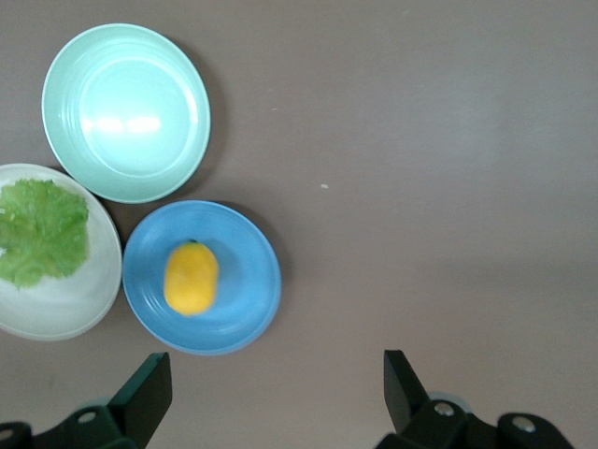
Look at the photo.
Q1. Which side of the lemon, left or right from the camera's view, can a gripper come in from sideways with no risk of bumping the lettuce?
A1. right

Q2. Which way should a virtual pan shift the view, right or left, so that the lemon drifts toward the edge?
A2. right

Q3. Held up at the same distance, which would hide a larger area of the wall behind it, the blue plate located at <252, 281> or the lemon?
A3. the blue plate

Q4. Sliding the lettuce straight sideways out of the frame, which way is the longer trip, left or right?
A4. right

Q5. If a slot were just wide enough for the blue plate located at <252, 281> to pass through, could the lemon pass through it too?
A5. yes

